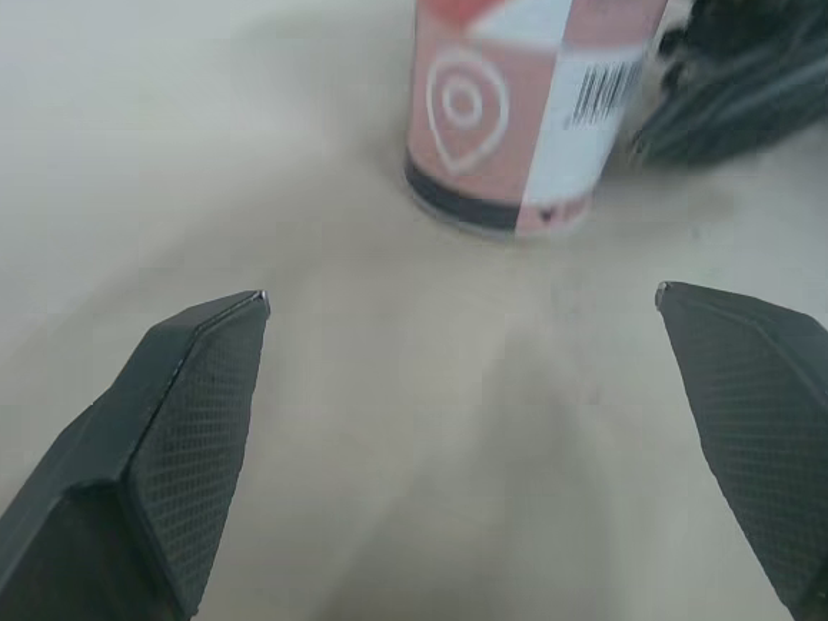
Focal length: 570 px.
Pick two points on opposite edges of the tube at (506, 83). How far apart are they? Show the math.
Physical span ~ 6.2 cm
Edge pixels: (413, 78), (638, 92)
Span in the image = sqrt((638 - 413)**2 + (92 - 78)**2) = 225 px
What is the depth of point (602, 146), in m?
0.16
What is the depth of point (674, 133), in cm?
16.1
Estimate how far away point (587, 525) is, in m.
0.11
